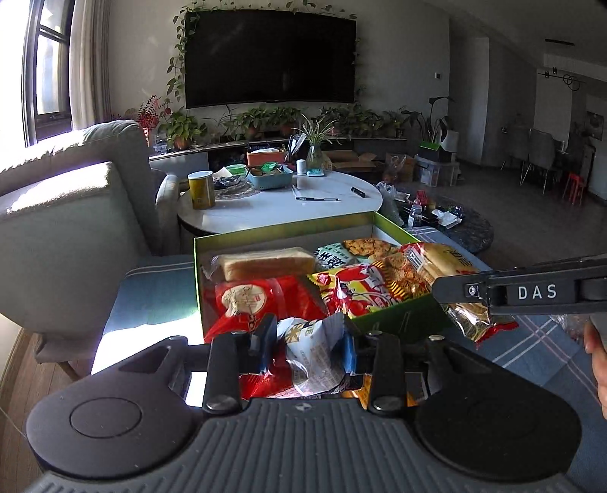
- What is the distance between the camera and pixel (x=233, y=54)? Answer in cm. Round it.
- About 189 cm
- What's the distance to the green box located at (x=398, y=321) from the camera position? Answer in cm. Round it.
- About 24 cm
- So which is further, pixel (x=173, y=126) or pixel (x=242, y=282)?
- Pixel (x=173, y=126)
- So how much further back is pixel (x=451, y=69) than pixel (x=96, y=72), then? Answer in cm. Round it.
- About 162 cm
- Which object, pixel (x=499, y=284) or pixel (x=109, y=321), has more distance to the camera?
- Pixel (x=109, y=321)
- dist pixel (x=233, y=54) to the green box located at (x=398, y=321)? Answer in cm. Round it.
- About 248 cm
